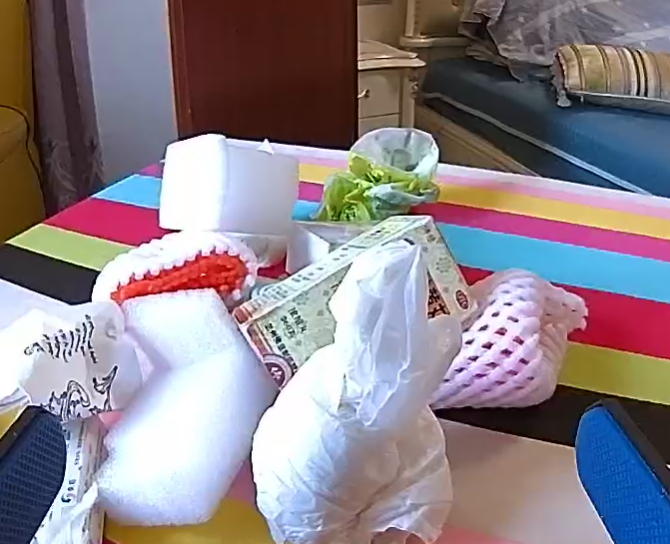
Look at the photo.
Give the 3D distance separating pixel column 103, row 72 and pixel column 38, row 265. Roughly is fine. about 51 inches
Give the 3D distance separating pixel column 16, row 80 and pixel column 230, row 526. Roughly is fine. about 62 inches
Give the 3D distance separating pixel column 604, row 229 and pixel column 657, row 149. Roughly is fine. about 31 inches
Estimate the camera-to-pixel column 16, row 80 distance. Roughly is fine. about 57 inches
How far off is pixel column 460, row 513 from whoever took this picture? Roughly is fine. about 9 inches
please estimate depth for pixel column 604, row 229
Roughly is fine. about 18 inches
